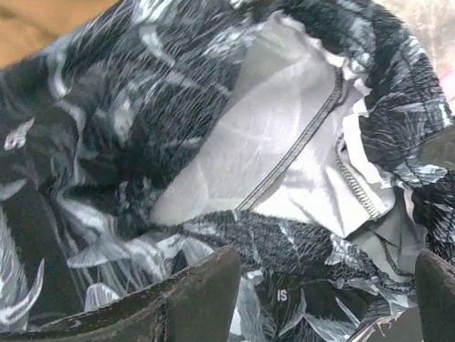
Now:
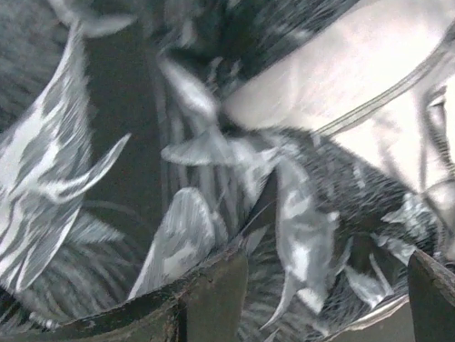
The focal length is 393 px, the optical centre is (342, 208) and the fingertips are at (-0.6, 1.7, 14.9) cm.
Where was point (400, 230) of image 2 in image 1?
[348, 269]
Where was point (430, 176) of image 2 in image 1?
[346, 222]
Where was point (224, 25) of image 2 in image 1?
[121, 157]
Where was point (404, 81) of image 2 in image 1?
[295, 148]
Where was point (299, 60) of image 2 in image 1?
[200, 159]
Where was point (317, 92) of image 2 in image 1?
[223, 178]
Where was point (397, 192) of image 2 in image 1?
[325, 236]
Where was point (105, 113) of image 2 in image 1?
[27, 248]
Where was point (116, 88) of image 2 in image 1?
[28, 229]
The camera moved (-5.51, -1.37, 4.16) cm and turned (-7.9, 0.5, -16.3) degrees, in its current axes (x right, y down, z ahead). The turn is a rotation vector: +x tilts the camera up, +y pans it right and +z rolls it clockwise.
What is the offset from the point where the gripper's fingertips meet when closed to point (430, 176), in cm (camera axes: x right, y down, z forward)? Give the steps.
In image 1: (346, 222)
Lens distortion: small
Corrected for the turn = (346, 222) rotated by (7.9, -0.5, 16.3) degrees = (346, 168)
Shift in x = 346 - 430 = -84 px
Pixels from centre = 346 - 342 = 4 px
Depth = (focal length * move right - pixels from centre * move ahead) / shift = (393 * (-5.51) - 4 * 4.16) / (-84) = (-2165.43 - 16.64) / (-84) = -2182.07 / (-84) = 26.0 cm
Right of the camera = (x - centre x) * depth / focal length = (430 - 342) * 26.0 / 393 = 5.8 cm
Down from the camera = (y - centre y) * depth / focal length = (176 - 208) * 26.0 / 393 = -2.1 cm
Offset = (right, down, depth) - fingertips = (5.8, -2.1, 26.0) - (-0.6, 1.7, 14.9) = (6.4, -3.8, 11.1) cm
Between the fingers? no
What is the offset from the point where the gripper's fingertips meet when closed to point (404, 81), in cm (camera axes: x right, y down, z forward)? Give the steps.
In image 1: (295, 148)
Lens distortion: small
Corrected for the turn = (295, 148) rotated by (7.9, -0.5, 16.3) degrees = (317, 80)
Shift in x = 317 - 404 = -87 px
Pixels from centre = 317 - 342 = -25 px
Depth = (focal length * move right - pixels from centre * move ahead) / shift = (393 * (-5.51) - (-25) * 4.16) / (-87) = (-2165.43 - (-104)) / (-87) = -2061.43 / (-87) = 23.7 cm
Right of the camera = (x - centre x) * depth / focal length = (404 - 342) * 23.7 / 393 = 3.7 cm
Down from the camera = (y - centre y) * depth / focal length = (81 - 208) * 23.7 / 393 = -7.7 cm
Offset = (right, down, depth) - fingertips = (3.7, -7.7, 23.7) - (-0.6, 1.7, 14.9) = (4.3, -9.4, 8.8) cm
Between the fingers? no
